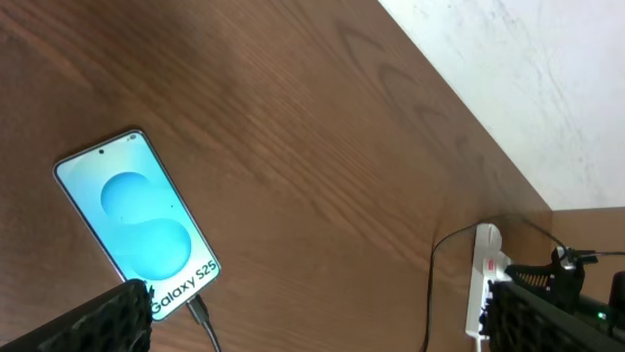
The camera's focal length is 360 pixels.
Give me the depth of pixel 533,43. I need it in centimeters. 55.0
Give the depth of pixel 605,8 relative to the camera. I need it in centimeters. 47.5
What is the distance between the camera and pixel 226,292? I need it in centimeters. 34.0
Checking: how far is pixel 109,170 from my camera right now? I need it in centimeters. 27.6
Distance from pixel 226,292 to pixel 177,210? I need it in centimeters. 9.2
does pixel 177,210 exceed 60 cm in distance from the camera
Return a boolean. false
